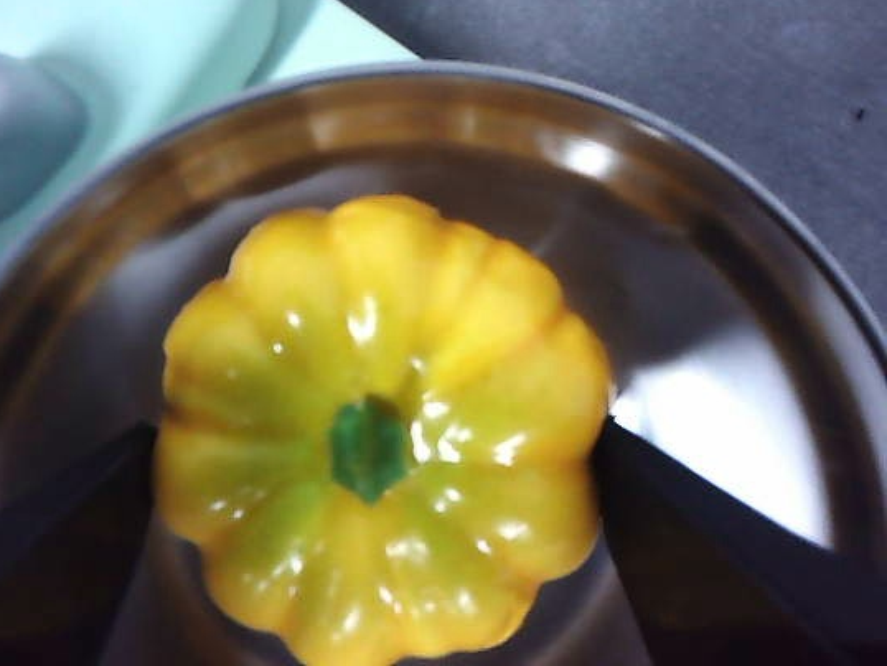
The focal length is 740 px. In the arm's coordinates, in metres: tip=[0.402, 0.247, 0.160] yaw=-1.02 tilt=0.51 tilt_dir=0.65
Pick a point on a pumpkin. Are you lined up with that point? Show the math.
Pumpkin: at (380, 427)
Going straight down, the gripper lands at: (378, 446)
Offset right in the picture ≈ 0.001 m
Offset up in the picture ≈ 0.005 m
Picture right, in the arm's axes = (cos(yaw), sin(yaw)) = (cos(-1.02), sin(-1.02)) = (0.523, -0.852)
Picture up, in the arm's axes = (-sin(yaw), cos(yaw)) = (0.852, 0.523)
Move = offset right · picture right + offset up · picture up = 0.001 · (0.523, -0.852) + 0.005 · (0.852, 0.523) = (0.005, 0.002) m
Goal = tip + move = (0.402, 0.247) + (0.005, 0.002) = (0.407, 0.249) m
Length of the move = √(0.005² + 0.002²) = 0.005 m
Lined up (within 0.02 m)? 0.005 < 0.02, so yes
